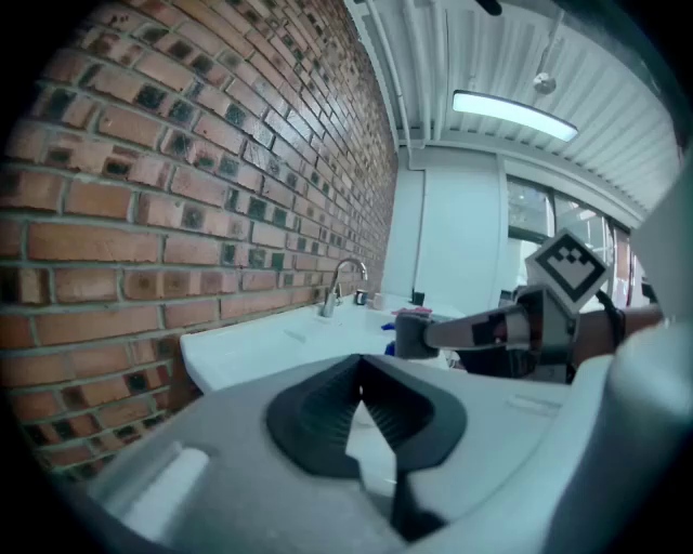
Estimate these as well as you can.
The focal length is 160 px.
the spot at x=463, y=269 distance to camera: 166 centimetres
farther one between the spot at x=427, y=233 and the spot at x=248, y=256: the spot at x=427, y=233
the spot at x=231, y=225 depth (from camera): 30 centimetres
point-to-point distance the spot at x=231, y=225–the spot at x=431, y=250: 187 centimetres
true distance the spot at x=355, y=346 to the spot at x=427, y=233: 163 centimetres
